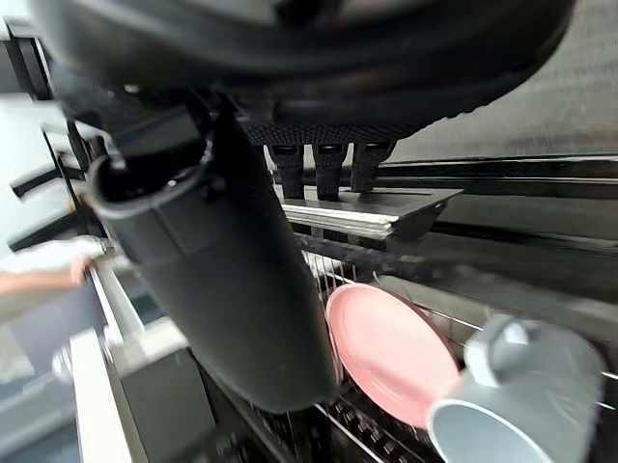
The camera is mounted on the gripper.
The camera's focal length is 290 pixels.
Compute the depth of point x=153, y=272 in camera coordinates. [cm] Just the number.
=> 5.4
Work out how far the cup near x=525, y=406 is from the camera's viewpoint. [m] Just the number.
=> 0.163
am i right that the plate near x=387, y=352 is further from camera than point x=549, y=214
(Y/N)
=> Y
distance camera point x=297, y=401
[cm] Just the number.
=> 7.7
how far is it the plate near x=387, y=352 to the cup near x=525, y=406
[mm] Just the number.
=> 216
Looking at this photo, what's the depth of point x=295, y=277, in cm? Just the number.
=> 6.6
